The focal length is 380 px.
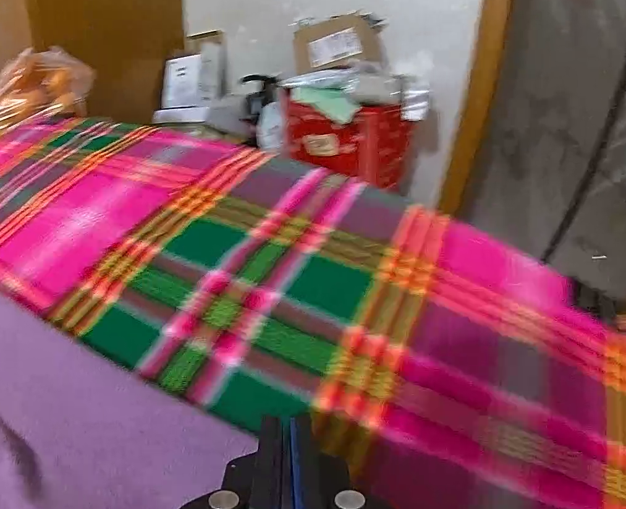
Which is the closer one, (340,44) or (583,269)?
(340,44)

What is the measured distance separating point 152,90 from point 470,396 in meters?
1.32

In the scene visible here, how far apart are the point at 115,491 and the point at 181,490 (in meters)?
0.02

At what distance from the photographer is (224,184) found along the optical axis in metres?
0.25

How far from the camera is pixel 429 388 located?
145 mm

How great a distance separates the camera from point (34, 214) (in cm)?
22.9

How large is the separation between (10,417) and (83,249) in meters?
0.11

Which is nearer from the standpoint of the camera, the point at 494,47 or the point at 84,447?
the point at 84,447

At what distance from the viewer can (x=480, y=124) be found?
0.90 m

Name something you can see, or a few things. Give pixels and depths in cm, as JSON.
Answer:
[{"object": "red box", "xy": [346, 139], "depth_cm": 84.5}]

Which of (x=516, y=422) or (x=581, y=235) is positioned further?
(x=581, y=235)

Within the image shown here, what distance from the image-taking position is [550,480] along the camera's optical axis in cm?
11.3

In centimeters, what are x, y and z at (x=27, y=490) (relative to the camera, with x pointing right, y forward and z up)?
(-10.6, 8.9, -8.2)

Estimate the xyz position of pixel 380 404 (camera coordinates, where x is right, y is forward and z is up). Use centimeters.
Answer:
(2.7, 13.9, -5.8)

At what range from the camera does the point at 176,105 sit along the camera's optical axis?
1.16m

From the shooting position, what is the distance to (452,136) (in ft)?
3.15

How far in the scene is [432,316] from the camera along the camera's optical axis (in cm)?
17.6

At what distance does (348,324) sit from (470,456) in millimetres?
79
